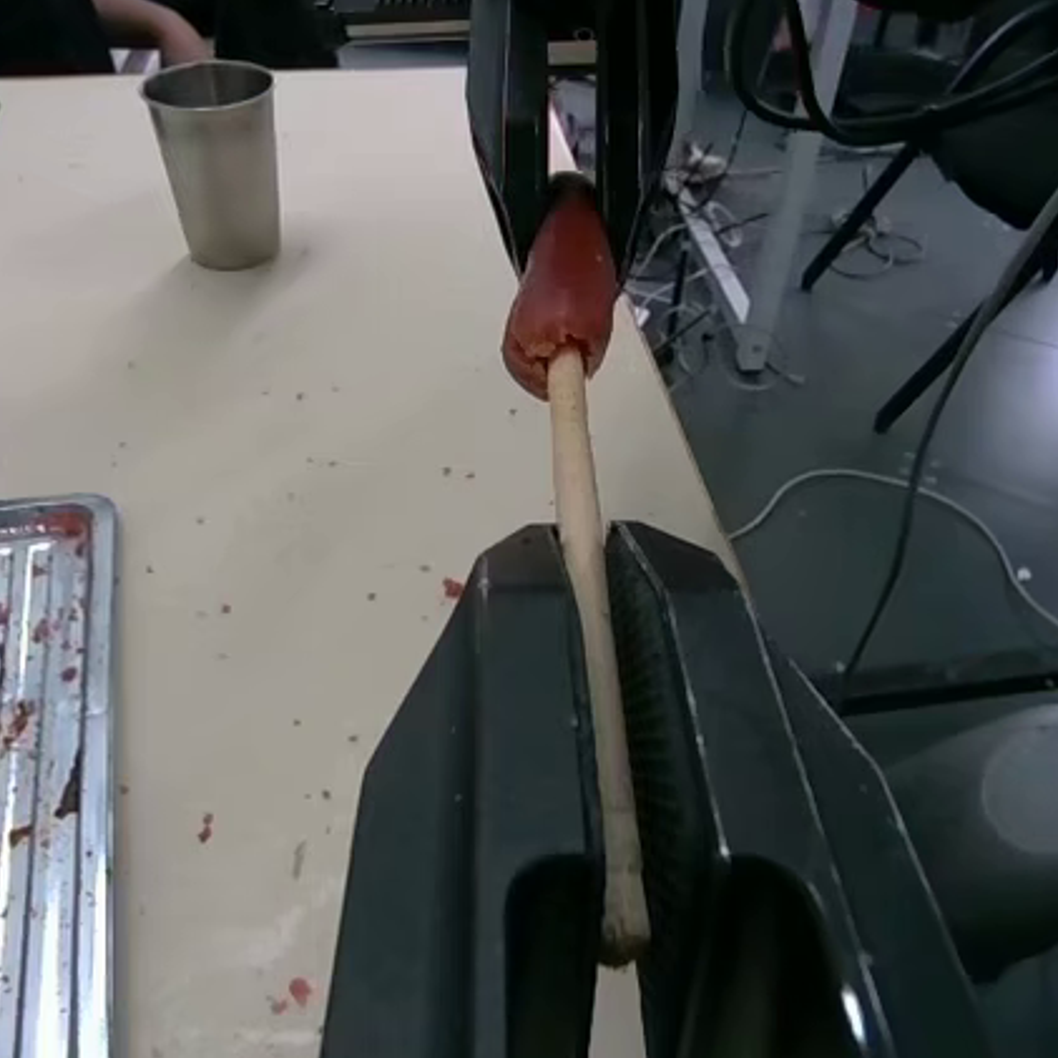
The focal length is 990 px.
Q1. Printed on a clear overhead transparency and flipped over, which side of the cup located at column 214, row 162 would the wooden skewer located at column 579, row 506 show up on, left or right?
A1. Left.

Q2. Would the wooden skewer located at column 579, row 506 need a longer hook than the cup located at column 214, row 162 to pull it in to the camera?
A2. No.

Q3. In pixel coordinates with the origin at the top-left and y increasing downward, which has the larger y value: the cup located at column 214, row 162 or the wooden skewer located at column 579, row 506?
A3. The wooden skewer.

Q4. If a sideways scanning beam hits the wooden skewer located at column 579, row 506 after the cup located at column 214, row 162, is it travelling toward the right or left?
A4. Right.

